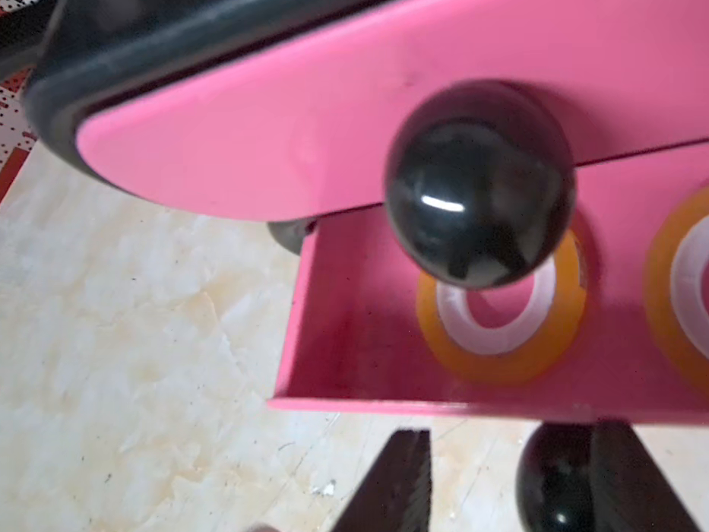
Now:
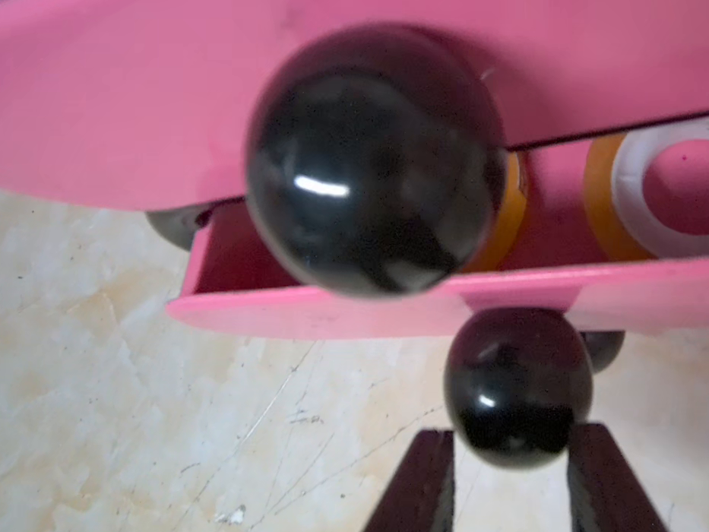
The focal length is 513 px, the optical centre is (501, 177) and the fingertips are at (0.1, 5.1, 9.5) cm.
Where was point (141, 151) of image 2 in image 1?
[284, 184]
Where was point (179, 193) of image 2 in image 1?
[303, 207]
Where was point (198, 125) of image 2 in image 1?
[330, 156]
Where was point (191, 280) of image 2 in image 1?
[301, 283]
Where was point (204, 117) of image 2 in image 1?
[335, 151]
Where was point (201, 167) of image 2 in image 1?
[320, 187]
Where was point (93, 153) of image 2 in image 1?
[247, 187]
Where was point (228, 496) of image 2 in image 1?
[320, 471]
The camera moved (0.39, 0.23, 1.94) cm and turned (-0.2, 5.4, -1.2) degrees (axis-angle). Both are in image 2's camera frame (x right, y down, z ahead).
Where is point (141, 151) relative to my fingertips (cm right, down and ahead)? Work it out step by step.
In image 1: (284, 184)
Lens distortion: small
With the camera's turn undone = (284, 184) rotated by (0.2, -5.4, 1.2) degrees = (224, 177)
Disparity in x = 224 - 141 = 83 px
Pixels from centre = 224 - 501 = -277 px
Depth = (focal length * move right - pixels from centre * move ahead) / disparity = (513 * 0.39 - (-277) * 1.94) / 83 = (200.07 - (-537.38)) / 83 = 737.45 / 83 = 8.9 cm
Right of the camera = (x - centre x) * depth / focal length = (141 - 501) * 8.9 / 513 = -6.2 cm
Down from the camera = (y - centre y) * depth / focal length = (151 - 177) * 8.9 / 513 = -0.5 cm
From the fingertips = (right, down, depth) - fingertips = (-6.2, -0.5, 8.9) - (0.1, 5.1, 9.5) = (-6.3, -5.6, -0.6) cm
Between the fingers? no
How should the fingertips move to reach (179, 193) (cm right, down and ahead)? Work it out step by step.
In image 1: (303, 207)
Lens distortion: small
With the camera's turn undone = (303, 207) rotated by (0.2, -5.4, 1.2) degrees = (245, 202)
Disparity in x = 245 - 179 = 66 px
Pixels from centre = 245 - 501 = -256 px
Depth = (focal length * move right - pixels from centre * move ahead) / disparity = (513 * 0.39 - (-256) * 1.94) / 66 = (200.07 - (-496.64)) / 66 = 696.71 / 66 = 10.6 cm
Right of the camera = (x - centre x) * depth / focal length = (179 - 501) * 10.6 / 513 = -6.7 cm
Down from the camera = (y - centre y) * depth / focal length = (193 - 177) * 10.6 / 513 = 0.3 cm
From the fingertips = (right, down, depth) - fingertips = (-6.7, 0.3, 10.6) - (0.1, 5.1, 9.5) = (-6.8, -4.8, 1.1) cm
Between the fingers? no
